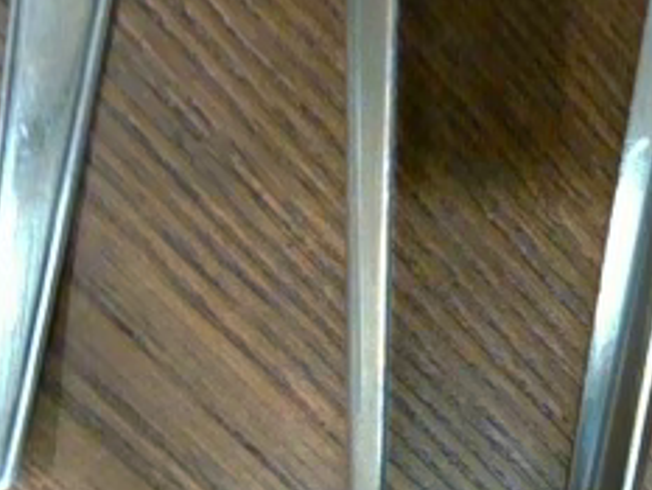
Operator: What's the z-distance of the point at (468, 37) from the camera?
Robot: Around 9.9 cm
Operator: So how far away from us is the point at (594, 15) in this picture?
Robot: Around 9.8 cm
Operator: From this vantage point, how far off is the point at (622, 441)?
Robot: Around 10.4 cm
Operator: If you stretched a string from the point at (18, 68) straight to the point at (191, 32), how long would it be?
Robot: Around 1.9 cm
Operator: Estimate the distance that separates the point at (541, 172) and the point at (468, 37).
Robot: Around 1.7 cm
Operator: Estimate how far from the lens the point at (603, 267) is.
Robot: Around 10.1 cm
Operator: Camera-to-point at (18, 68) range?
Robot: Around 10.6 cm
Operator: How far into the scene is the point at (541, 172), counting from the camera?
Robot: Around 10.2 cm
